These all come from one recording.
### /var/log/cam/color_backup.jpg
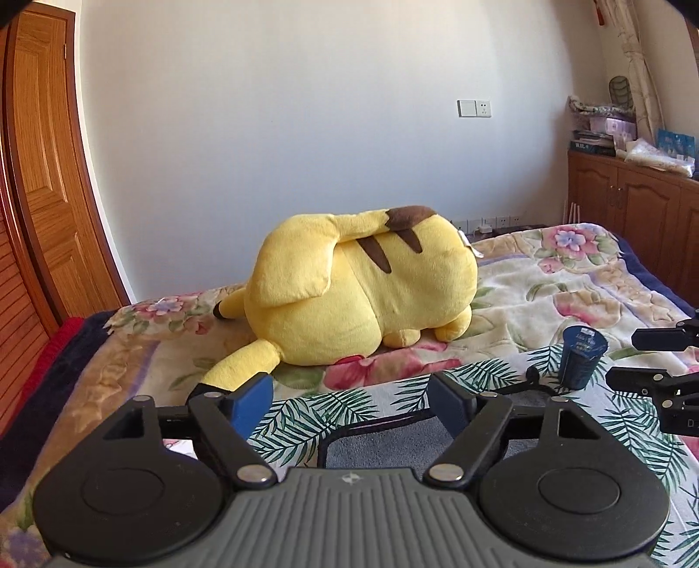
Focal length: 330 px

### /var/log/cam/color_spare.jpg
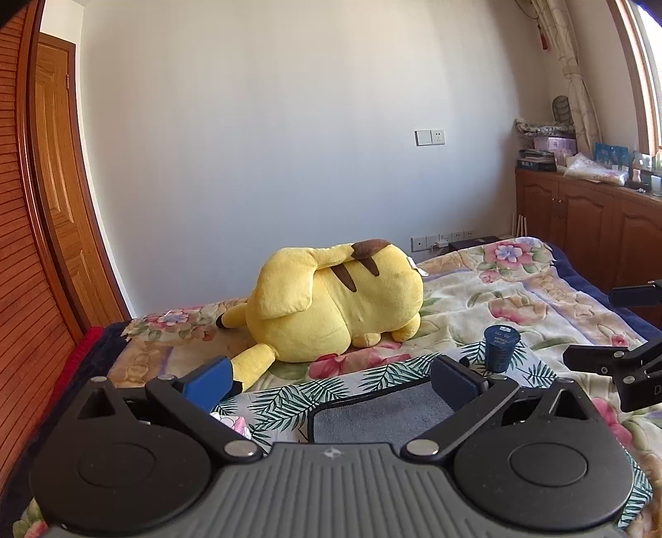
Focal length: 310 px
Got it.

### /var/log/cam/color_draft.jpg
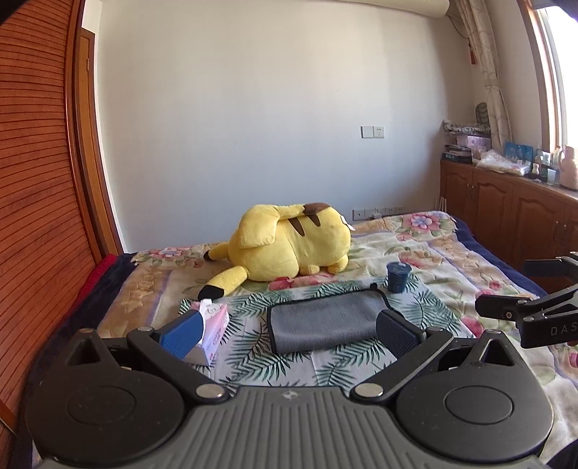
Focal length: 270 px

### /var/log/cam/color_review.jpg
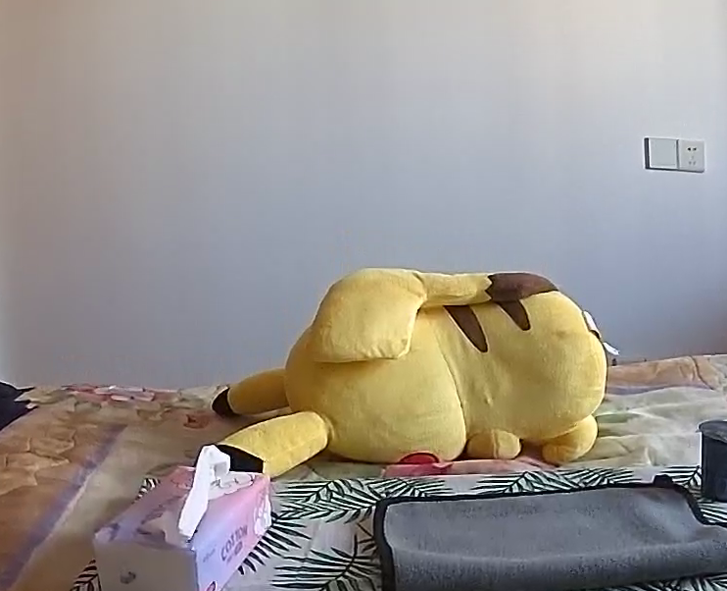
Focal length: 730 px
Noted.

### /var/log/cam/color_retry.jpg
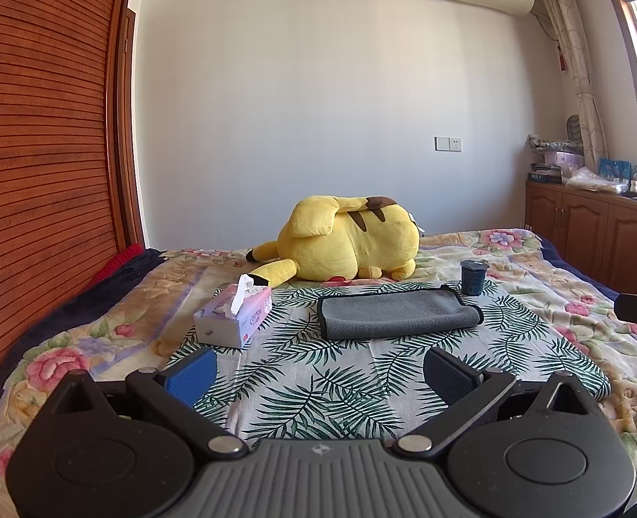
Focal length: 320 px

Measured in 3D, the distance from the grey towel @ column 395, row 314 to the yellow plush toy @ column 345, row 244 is 29.4 centimeters.
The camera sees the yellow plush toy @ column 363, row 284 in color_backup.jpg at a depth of 48.8 centimeters.
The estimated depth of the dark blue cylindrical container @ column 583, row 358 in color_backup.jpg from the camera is 32.0 centimeters.
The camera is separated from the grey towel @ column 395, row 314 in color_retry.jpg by 57.5 centimeters.
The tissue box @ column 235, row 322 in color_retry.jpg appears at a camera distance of 48.5 centimeters.
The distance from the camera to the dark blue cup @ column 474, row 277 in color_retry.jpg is 64.1 centimeters.
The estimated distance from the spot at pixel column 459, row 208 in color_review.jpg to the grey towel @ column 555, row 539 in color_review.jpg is 135.3 centimeters.
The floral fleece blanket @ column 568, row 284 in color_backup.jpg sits 60.2 centimeters from the camera.
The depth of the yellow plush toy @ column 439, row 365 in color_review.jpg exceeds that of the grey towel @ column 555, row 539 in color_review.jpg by 27.8 centimeters.
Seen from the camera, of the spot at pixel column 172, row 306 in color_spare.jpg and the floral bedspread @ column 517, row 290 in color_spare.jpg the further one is the spot at pixel column 172, row 306 in color_spare.jpg.
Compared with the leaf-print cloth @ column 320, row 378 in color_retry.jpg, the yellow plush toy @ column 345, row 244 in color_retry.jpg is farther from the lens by 40.9 centimeters.
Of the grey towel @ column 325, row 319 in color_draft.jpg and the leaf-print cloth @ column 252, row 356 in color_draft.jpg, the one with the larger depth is the grey towel.
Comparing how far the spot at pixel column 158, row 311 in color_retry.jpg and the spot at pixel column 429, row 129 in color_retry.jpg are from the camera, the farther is the spot at pixel column 429, row 129 in color_retry.jpg.
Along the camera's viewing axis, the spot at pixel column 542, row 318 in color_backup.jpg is 52.9 centimeters out.
